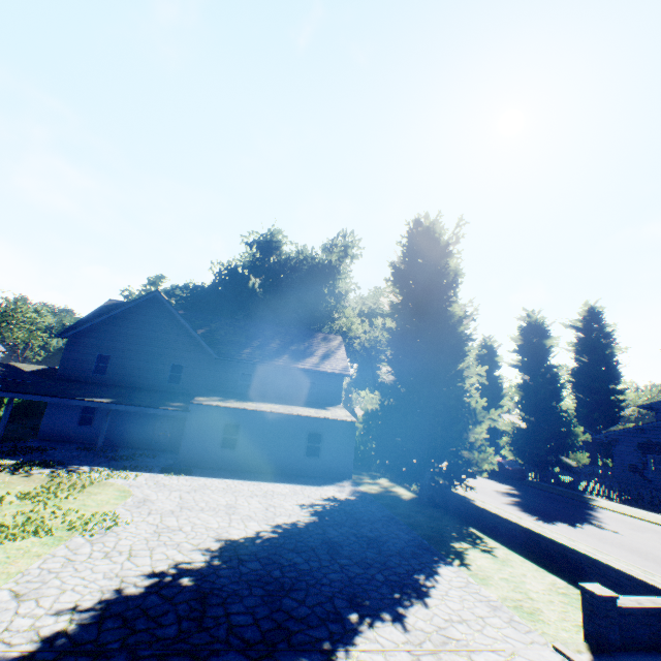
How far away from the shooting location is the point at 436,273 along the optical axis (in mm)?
17578

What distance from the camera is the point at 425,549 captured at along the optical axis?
33.1ft

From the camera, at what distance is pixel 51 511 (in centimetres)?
969

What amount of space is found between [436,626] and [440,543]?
16.3 feet

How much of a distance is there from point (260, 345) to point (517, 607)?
23.2 meters

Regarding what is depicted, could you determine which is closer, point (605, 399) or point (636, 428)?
point (636, 428)

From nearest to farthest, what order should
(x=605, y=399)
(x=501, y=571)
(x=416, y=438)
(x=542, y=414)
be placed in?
(x=501, y=571) → (x=416, y=438) → (x=542, y=414) → (x=605, y=399)

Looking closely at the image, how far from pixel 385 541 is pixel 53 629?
8.29m

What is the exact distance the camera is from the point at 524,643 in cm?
607

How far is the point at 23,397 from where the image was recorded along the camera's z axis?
58.6 ft

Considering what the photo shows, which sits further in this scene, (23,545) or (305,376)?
(305,376)

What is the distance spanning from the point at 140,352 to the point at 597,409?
57079mm

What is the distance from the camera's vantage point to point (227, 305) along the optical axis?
40812mm

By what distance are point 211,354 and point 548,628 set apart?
2322cm

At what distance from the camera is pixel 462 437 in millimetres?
16031

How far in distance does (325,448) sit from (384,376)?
609 cm

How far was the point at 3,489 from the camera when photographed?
11172 mm

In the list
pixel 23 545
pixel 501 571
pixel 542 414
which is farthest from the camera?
pixel 542 414

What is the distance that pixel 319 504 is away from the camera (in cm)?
1380

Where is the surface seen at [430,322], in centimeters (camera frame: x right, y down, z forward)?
(497, -39, 1648)

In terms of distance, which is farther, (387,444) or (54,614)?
(387,444)

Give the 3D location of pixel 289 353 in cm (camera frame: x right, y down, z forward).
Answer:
(-339, 193, 2750)

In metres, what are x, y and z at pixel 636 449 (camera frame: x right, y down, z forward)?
(23.57, 9.18, 25.44)
